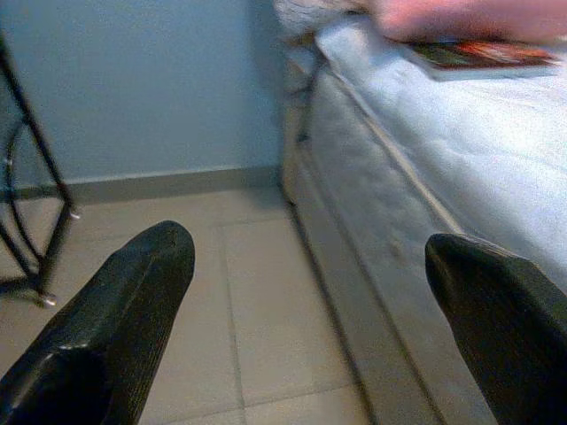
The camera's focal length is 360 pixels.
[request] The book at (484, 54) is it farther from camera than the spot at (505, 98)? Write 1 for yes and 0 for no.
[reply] 1
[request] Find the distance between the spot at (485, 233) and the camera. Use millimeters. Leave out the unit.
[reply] 358
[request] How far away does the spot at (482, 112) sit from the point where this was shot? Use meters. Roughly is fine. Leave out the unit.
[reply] 0.45
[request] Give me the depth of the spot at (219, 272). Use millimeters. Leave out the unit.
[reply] 975
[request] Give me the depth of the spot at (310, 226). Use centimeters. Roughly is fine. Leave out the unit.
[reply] 90
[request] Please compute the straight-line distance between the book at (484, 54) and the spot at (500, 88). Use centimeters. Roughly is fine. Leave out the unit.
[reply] 11
